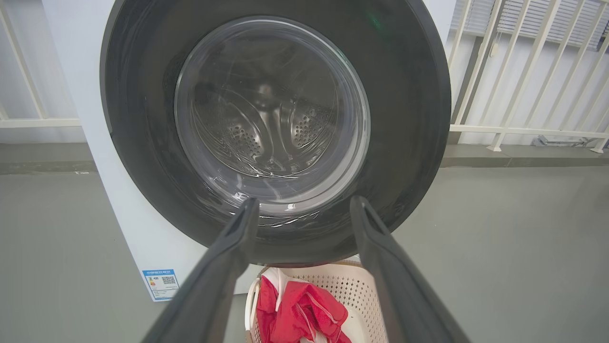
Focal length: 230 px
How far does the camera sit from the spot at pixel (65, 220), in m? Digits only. 0.71
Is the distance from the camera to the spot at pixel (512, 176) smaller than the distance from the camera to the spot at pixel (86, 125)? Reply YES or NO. NO.
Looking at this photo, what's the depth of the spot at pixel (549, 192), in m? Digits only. 1.33
